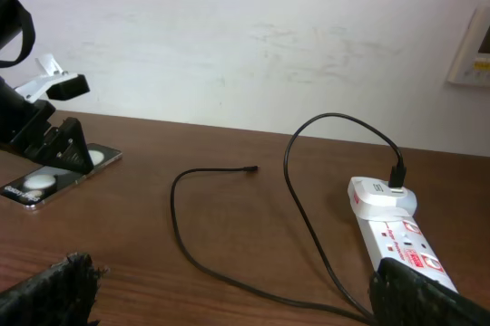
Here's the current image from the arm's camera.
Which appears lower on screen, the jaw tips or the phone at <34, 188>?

the jaw tips

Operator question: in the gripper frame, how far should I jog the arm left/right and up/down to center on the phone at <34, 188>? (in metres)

0.275 metres left, 0.125 metres down

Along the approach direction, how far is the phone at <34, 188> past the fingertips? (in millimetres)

270 millimetres

